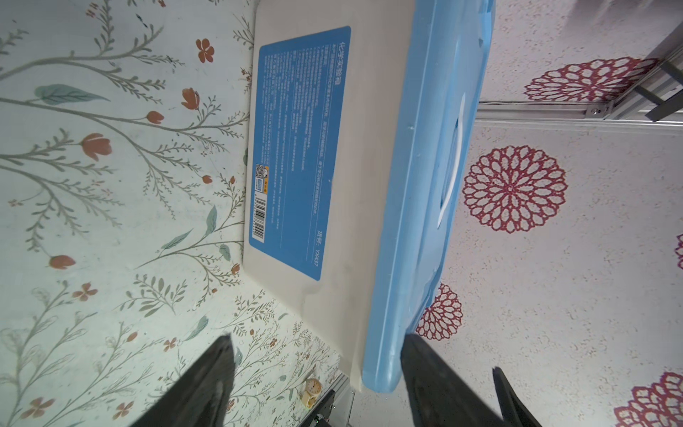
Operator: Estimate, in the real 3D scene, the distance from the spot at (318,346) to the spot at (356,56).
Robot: 0.506 m
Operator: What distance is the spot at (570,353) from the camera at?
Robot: 0.557 m
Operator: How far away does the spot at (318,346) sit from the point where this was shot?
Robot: 0.506 m
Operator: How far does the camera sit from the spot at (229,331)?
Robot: 0.289 m
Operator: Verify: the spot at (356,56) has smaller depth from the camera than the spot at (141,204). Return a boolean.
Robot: true
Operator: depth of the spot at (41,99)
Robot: 0.131 m
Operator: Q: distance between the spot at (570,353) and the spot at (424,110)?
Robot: 0.773 m
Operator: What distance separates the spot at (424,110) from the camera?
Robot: 0.126 m
